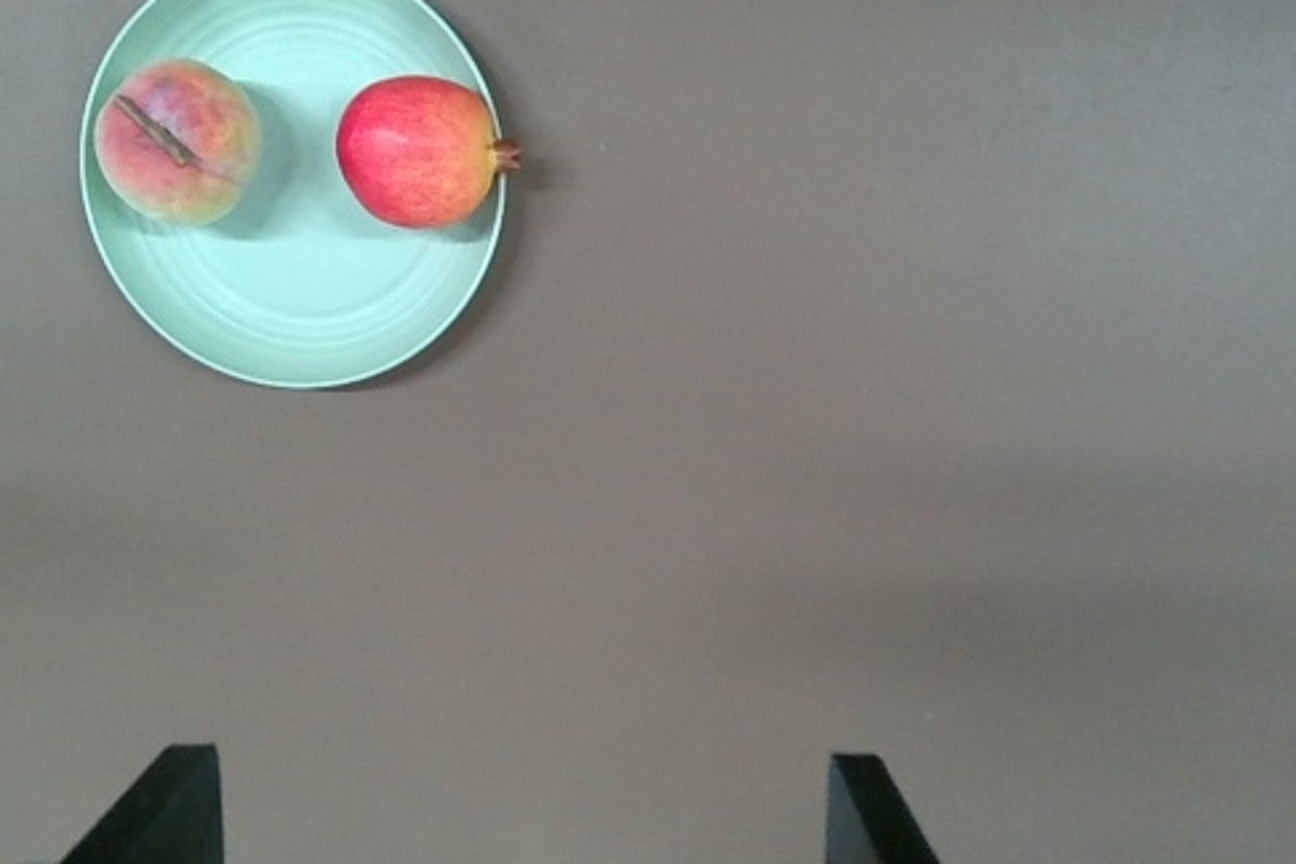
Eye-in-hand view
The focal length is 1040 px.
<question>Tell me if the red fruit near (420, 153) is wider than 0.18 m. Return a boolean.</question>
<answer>false</answer>
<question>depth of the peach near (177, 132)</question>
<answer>about 50 cm</answer>
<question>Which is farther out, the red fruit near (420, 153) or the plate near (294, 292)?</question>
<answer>the plate</answer>
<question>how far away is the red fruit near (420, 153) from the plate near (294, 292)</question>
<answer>about 13 cm</answer>
